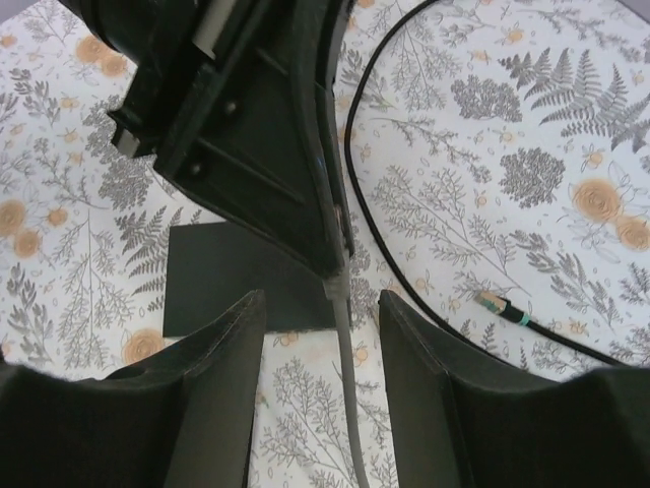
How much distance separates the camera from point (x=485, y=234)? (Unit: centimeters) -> 35.5 centimeters.
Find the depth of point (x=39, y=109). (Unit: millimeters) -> 447 millimeters.
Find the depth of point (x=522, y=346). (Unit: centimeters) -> 32.5 centimeters.
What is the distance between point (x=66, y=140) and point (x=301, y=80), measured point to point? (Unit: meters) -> 0.406 meters.
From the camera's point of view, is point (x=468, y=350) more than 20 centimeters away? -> No.
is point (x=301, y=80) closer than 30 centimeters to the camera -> Yes.
